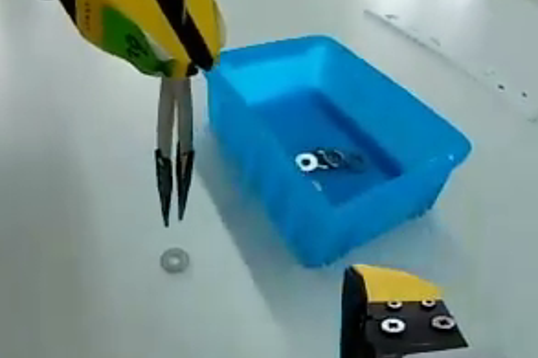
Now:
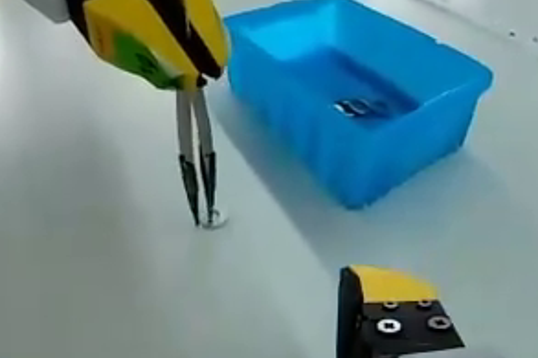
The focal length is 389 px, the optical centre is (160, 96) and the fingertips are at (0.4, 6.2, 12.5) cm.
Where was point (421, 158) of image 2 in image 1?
[386, 222]
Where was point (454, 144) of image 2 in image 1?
[422, 208]
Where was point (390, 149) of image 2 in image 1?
[355, 214]
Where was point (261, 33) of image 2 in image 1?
[245, 73]
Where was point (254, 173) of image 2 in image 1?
[221, 217]
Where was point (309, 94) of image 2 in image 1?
[284, 144]
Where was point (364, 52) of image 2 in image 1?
[347, 101]
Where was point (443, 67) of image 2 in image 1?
[423, 131]
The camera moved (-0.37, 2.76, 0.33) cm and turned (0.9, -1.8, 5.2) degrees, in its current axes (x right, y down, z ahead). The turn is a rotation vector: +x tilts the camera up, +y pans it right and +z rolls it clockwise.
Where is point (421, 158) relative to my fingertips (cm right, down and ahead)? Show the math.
In image 1: (386, 222)
Lens distortion: too large to triangulate
Depth by eye ≈ 17.6 cm
Right of the camera ≈ 14.3 cm
Down from the camera ≈ 3.4 cm
Offset = (right, down, depth) − fingertips = (14.3, 3.4, 17.6) − (0.4, 6.2, 12.5) = (13.9, -2.8, 5.1) cm
Between the fingers? no
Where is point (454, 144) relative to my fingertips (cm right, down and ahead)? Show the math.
In image 1: (422, 208)
Lens distortion: too large to triangulate
Depth by eye ≈ 18.5 cm
Right of the camera ≈ 17.8 cm
Down from the camera ≈ 2.9 cm
Offset = (right, down, depth) − fingertips = (17.8, 2.9, 18.5) − (0.4, 6.2, 12.5) = (17.4, -3.3, 6.0) cm
Between the fingers? no
